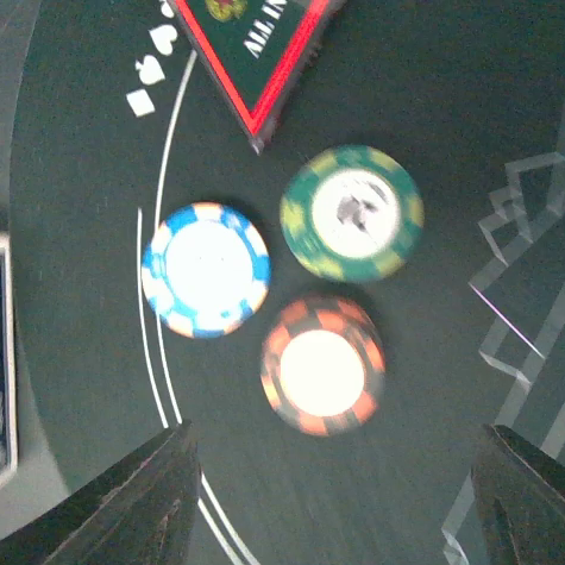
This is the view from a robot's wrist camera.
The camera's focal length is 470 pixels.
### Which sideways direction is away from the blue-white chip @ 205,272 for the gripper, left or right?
right

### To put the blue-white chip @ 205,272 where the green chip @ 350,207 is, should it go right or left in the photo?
right

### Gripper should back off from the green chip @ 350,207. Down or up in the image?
down

